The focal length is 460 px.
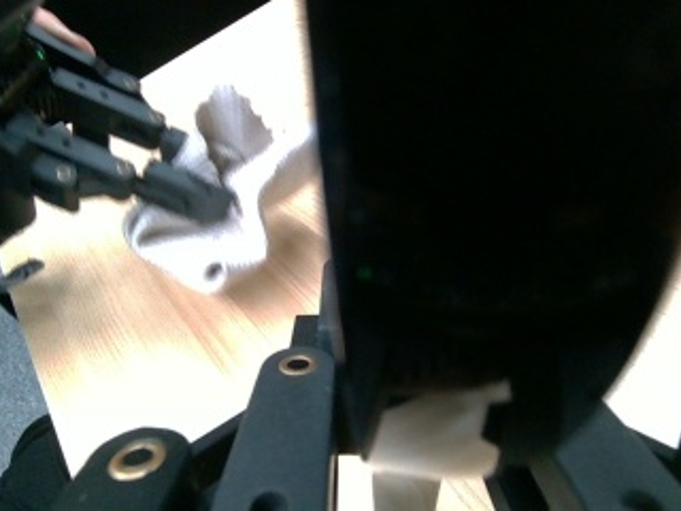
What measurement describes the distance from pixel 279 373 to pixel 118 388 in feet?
0.673

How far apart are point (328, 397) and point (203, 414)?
0.172 meters

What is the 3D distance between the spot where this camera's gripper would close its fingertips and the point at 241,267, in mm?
123

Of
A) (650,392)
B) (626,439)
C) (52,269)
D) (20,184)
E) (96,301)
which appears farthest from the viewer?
(52,269)

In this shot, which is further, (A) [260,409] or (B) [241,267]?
(B) [241,267]

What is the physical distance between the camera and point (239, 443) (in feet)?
0.202

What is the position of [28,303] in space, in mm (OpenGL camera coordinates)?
(-204, -31, -306)

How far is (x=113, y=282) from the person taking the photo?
29.7 centimetres

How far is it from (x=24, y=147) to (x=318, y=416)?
18.4 cm

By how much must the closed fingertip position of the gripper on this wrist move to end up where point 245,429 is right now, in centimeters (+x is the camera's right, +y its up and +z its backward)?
(-2.4, -1.7, 4.8)

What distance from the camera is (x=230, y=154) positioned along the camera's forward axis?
0.714 ft

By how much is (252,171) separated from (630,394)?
7.22 inches

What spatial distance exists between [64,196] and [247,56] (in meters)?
0.307

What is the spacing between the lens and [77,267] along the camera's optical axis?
1.036 ft

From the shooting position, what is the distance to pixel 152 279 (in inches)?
11.34

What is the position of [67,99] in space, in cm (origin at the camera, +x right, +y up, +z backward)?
(-12.5, 7.2, -21.3)

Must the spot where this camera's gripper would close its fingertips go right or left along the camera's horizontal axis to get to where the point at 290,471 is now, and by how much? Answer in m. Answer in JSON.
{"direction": "left", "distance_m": 0.017}

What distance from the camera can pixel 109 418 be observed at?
23.3 centimetres

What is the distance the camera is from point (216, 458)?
70 mm

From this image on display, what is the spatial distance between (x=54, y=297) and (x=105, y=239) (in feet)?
0.163

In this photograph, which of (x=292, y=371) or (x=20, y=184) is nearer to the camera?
(x=292, y=371)

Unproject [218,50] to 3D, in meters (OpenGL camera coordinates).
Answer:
(-0.126, 0.212, -0.479)

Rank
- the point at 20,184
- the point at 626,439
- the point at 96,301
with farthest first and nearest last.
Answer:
the point at 96,301 > the point at 20,184 > the point at 626,439

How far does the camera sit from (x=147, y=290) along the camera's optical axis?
0.931 ft

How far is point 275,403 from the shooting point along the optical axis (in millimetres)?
69

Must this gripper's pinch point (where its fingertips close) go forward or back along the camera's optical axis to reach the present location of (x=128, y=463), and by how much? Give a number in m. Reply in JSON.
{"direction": "back", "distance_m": 0.050}

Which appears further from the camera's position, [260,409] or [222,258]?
[222,258]
